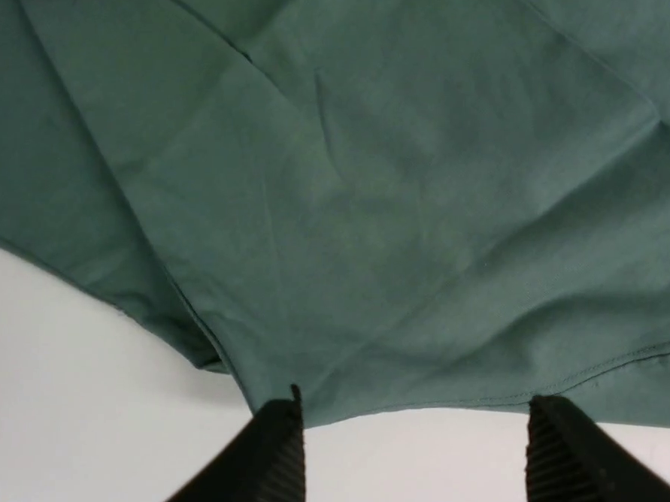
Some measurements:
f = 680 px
distance from camera to the spot at (592,236) = 11 in
the spot at (480,80) depth = 11 in
3D dist the spot at (590,117) to the spot at (480,80) = 2 in
the spot at (619,313) depth estimate = 11 in
viewer distance to the spot at (471,433) = 11 in
depth of the spot at (353,422) = 11 in
depth to the spot at (590,117) = 11 in
